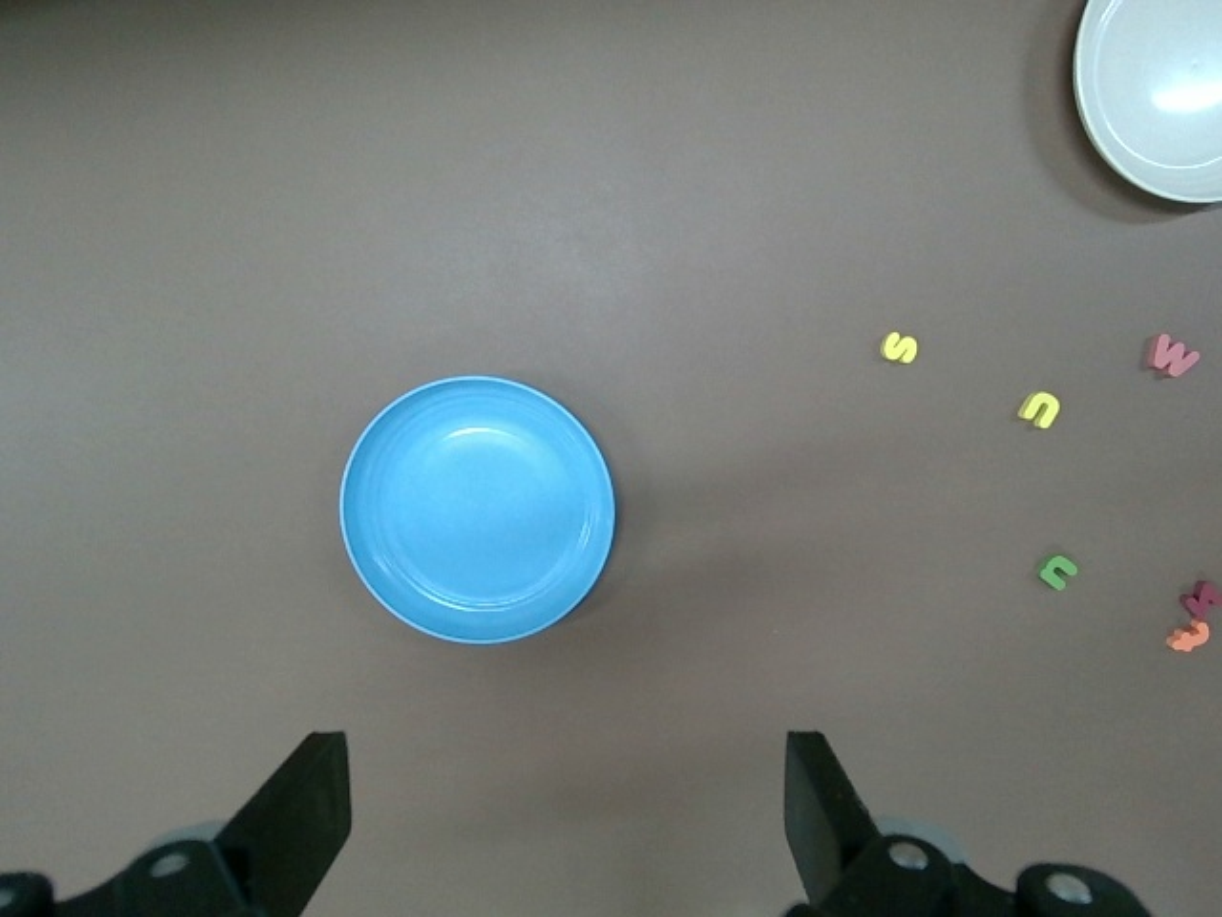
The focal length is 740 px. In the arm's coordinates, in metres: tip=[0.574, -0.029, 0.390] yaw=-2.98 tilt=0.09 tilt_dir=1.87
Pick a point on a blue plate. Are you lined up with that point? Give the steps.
Blue plate: at (478, 501)
Spot straight below the gripper: (596, 463)
Error right in the image ≈ -0.089 m
Error up in the image ≈ -0.029 m
Image right, in the arm's axes = (cos(yaw), sin(yaw)) = (cos(-2.98), sin(-2.98)) = (-0.987, -0.161)
Image up, in the arm's axes = (-sin(yaw), cos(yaw)) = (0.161, -0.987)
Move = error right * image right + error up * image up = -0.089 * (-0.987, -0.161) + (-0.029) * (0.161, -0.987) = (0.083, 0.043) m
New position = tip + move = (0.574, -0.029) + (0.083, 0.043) = (0.657, 0.014) m
Distance to move = sqrt(0.083^2 + 0.043^2) = 0.093 m
Lined up (within 0.02 m)? 0.093 >= 0.02, so no
